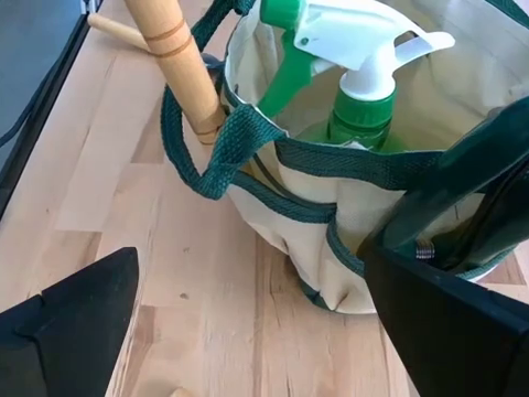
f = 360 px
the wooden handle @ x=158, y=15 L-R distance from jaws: 3.5 centimetres to the left
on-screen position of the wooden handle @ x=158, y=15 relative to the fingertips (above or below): above
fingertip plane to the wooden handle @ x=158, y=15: 4.7 centimetres
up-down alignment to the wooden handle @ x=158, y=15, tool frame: 7.2 centimetres up
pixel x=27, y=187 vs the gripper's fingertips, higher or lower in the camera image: higher
